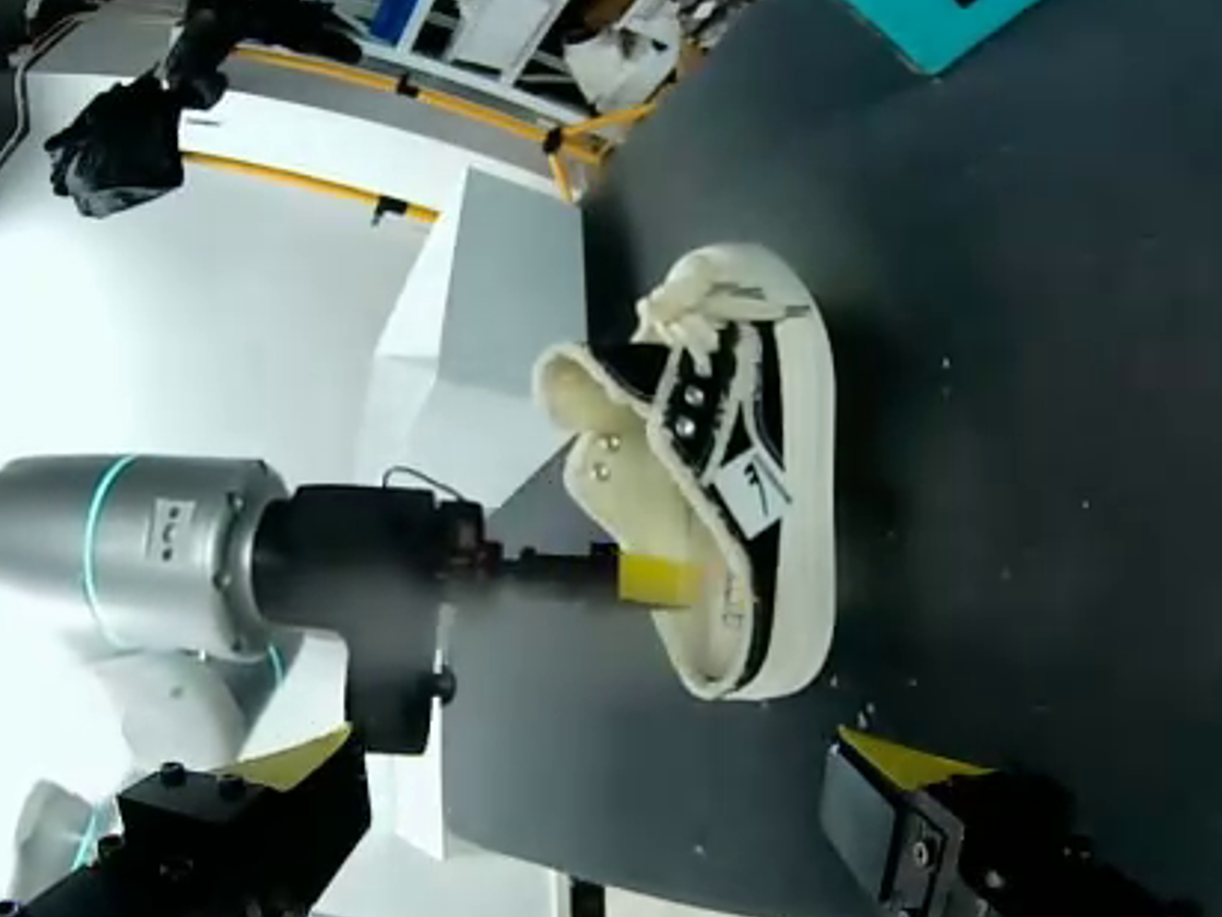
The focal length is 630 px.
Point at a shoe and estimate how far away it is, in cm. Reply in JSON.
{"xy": [698, 419], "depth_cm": 27.2}
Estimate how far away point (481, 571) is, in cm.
25.7
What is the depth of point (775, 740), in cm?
30.1
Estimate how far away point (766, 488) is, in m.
0.276
